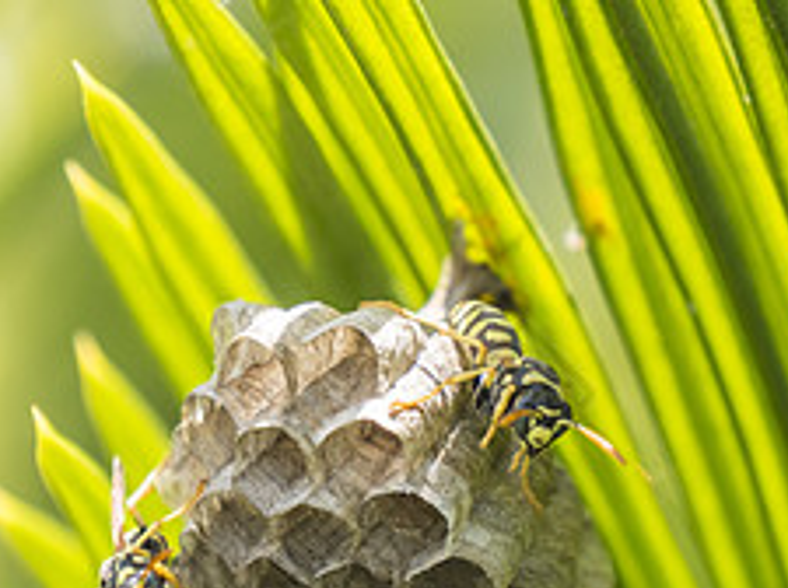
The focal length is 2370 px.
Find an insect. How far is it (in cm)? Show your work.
Pixel: (506, 386)
Endpoints: (390, 302), (618, 460)
Size in pixels = sqrt((618 - 390)^2 + (460 - 302)^2) = 277 px
True size: about 2.1 cm
Distance = focal length * true size / size in pixels = 2370 * 2.1 / 277 = 18.0 cm
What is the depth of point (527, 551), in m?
0.18
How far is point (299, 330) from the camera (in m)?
0.18
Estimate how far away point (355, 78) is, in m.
0.17
